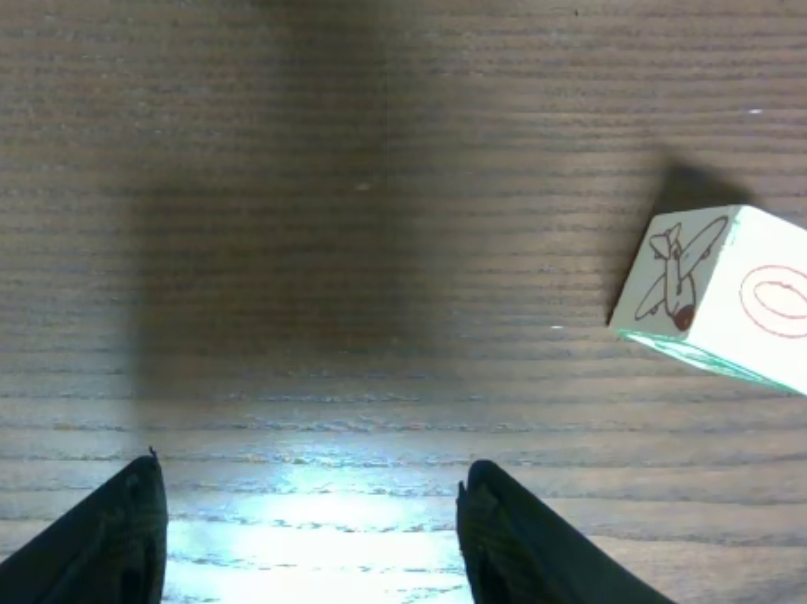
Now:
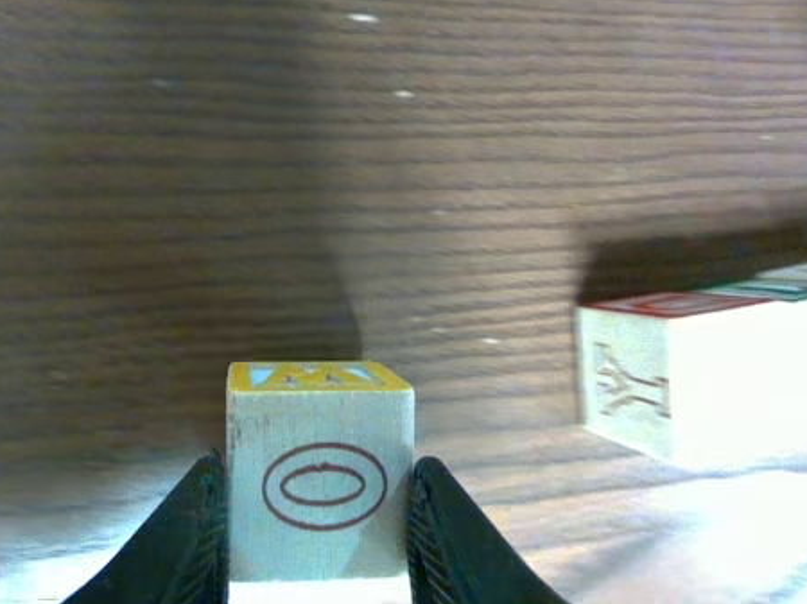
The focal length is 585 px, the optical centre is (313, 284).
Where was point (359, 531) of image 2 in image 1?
moved
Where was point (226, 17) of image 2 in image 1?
[801, 58]
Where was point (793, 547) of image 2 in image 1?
out of view
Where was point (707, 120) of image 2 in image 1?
out of view
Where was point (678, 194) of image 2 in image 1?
out of view
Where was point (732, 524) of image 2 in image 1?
out of view
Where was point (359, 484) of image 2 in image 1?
moved
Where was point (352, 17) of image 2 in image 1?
out of view
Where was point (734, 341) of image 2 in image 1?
out of view
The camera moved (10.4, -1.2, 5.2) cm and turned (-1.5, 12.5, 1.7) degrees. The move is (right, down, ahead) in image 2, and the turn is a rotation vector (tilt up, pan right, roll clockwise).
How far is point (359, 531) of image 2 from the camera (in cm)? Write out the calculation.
Match in image 1: it moved, so can't triangulate
Depth ≈ 9.0 cm
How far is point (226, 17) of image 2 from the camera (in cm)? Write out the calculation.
Match in image 1: (801, 58)
Lens distortion: small
With the camera's turn undone = (801, 58) rotated by (1.5, -12.5, -1.7) degrees = (613, 61)
Parallax in x = 613 - 226 = 387 px
Pixels from centre = 613 - 313 = 300 px
Depth = (focal length * move right - pixels from centre * move ahead) / parallax = (585 * 10.4 - 300 * 5.2) / 387 = (6084 - 1560) / 387 = 4524 / 387 = 11.7 cm
